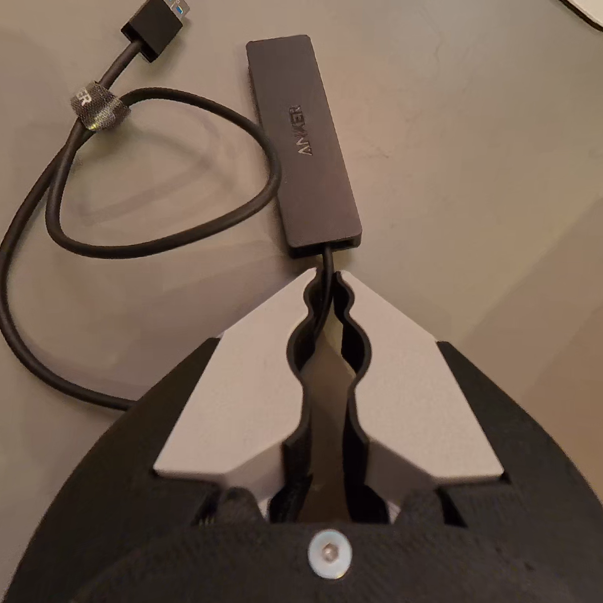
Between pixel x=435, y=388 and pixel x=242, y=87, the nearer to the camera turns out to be pixel x=435, y=388.
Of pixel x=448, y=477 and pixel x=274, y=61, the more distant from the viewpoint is pixel x=274, y=61.
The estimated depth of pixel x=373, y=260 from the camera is sixteen centimetres.
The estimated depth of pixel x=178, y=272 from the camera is fifteen centimetres.
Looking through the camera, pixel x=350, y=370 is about fourteen centimetres away.
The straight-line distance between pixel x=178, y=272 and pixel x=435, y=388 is eleven centimetres.
